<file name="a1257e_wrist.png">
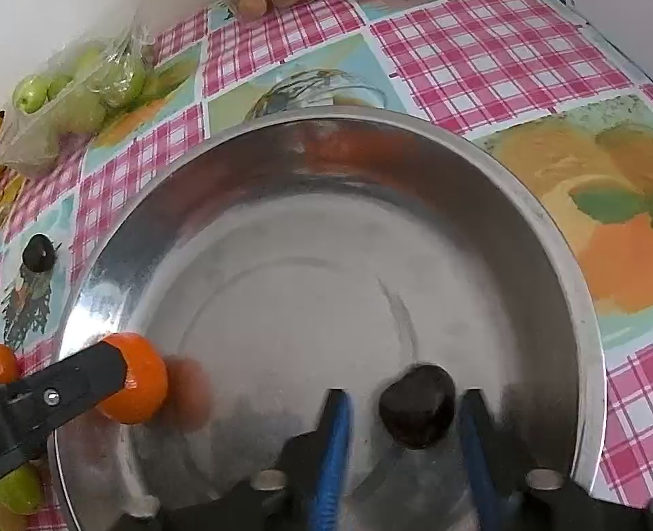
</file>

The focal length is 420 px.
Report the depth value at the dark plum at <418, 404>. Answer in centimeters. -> 12.0 cm
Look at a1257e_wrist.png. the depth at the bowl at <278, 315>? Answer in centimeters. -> 18.1 cm
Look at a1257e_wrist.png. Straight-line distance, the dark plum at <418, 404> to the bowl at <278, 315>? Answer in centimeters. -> 8.0 cm
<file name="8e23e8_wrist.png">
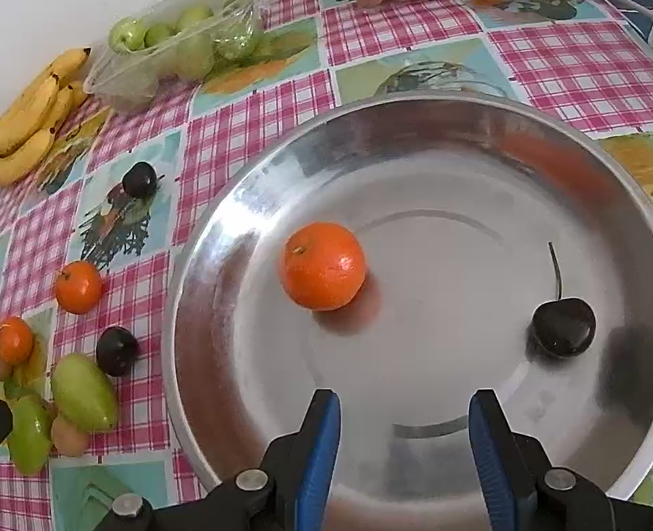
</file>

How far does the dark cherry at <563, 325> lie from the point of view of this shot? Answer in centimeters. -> 14.8 cm
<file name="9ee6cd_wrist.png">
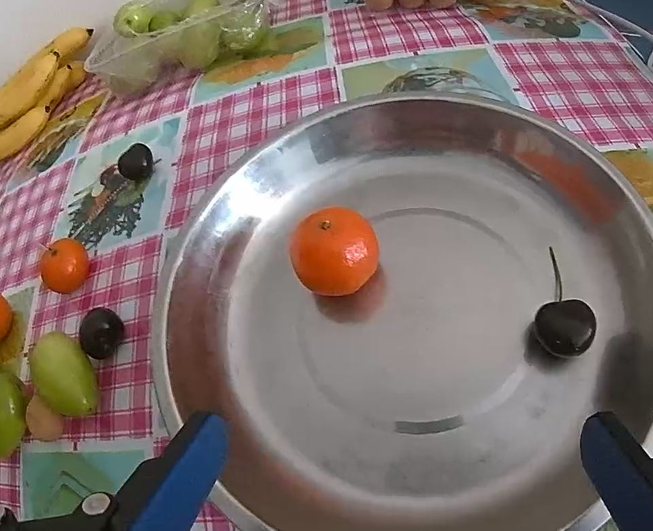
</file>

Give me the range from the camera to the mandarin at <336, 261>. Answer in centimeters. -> 17.8 cm
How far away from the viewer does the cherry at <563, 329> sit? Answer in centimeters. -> 14.9 cm
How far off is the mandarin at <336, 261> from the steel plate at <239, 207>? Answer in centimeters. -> 7.2 cm
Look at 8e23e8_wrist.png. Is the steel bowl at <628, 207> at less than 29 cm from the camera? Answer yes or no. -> yes
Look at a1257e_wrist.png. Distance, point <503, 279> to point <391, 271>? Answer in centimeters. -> 4.7 cm
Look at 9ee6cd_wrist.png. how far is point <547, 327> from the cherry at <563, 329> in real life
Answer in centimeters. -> 0.7 cm
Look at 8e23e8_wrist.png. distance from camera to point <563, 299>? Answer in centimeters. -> 15.6 cm
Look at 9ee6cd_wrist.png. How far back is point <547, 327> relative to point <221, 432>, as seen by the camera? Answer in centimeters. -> 5.0 cm
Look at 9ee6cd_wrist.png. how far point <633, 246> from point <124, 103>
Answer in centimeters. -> 43.7 cm
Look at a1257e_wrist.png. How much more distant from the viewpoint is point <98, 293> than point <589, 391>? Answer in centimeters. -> 10.0 cm
